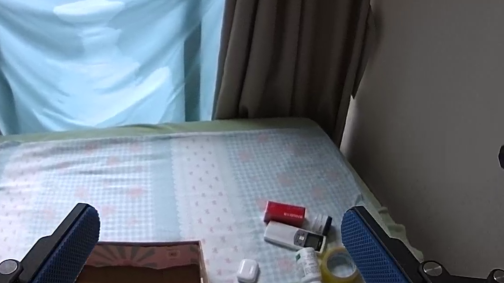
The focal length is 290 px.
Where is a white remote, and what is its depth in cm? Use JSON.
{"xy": [294, 237], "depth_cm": 71.0}
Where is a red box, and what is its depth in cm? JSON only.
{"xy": [285, 211], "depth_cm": 75.1}
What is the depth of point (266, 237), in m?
0.718
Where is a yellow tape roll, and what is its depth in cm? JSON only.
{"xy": [339, 266], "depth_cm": 62.5}
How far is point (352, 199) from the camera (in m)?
0.860
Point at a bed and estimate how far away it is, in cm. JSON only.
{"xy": [175, 176], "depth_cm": 93.7}
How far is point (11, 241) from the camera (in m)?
0.655
